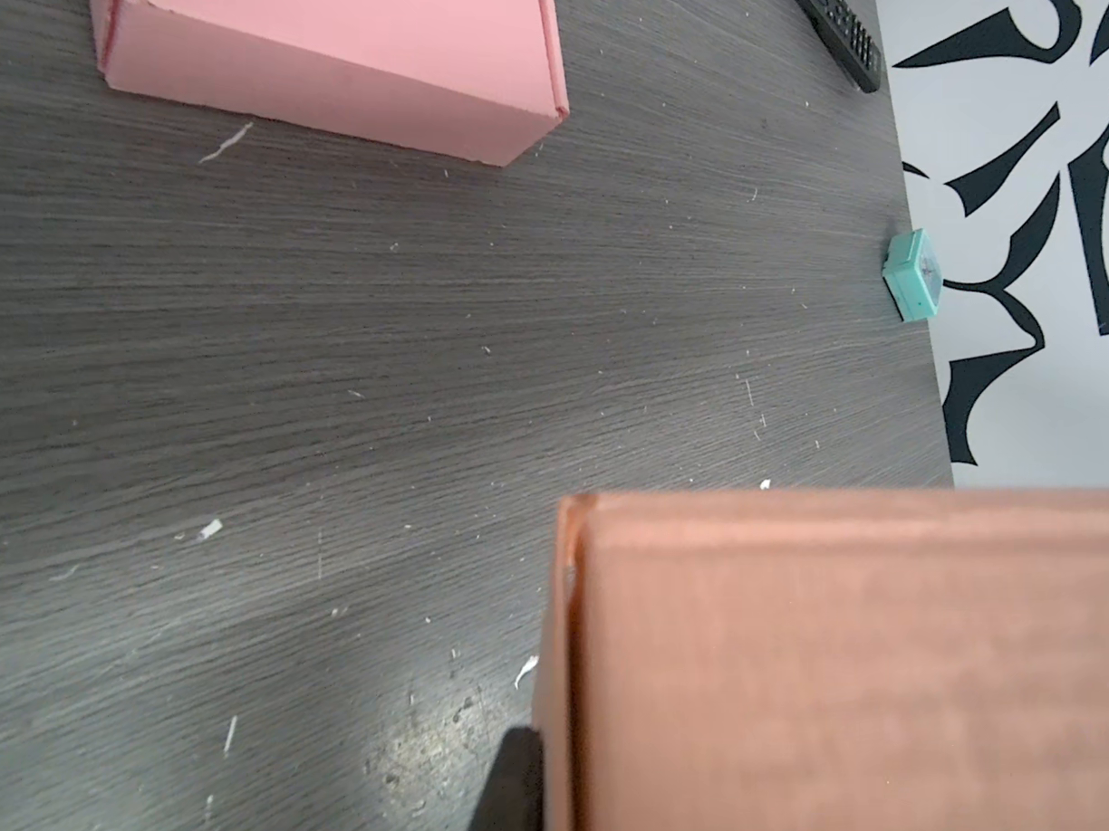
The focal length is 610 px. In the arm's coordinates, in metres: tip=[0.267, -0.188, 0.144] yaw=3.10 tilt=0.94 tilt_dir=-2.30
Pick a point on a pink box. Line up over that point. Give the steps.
Pink box: pixel (363, 19)
Spot straight below the gripper: (274, 662)
Error right in the picture ≈ -0.005 m (as if seen from straight overhead; perspective puts the point's pixel right of the landing spot)
Error up in the picture ≈ 0.184 m
Picture right, in the arm's axes = (cos(yaw), sin(yaw)) = (cos(3.10), sin(3.10)) = (-0.999, 0.042)
Picture up, in the arm's axes = (-sin(yaw), cos(yaw)) = (-0.042, -0.999)
Move = error right * picture right + error up * picture up = -0.005 * (-0.999, 0.042) + 0.184 * (-0.042, -0.999) = (-0.003, -0.184) m
New position = tip + move = (0.267, -0.188) + (-0.003, -0.184) = (0.264, -0.372) m
Length of the move = sqrt((-0.003)^2 + (-0.184)^2) = 0.184 m
Lined up before moving (within 0.02 m)? 0.184 >= 0.02, so no
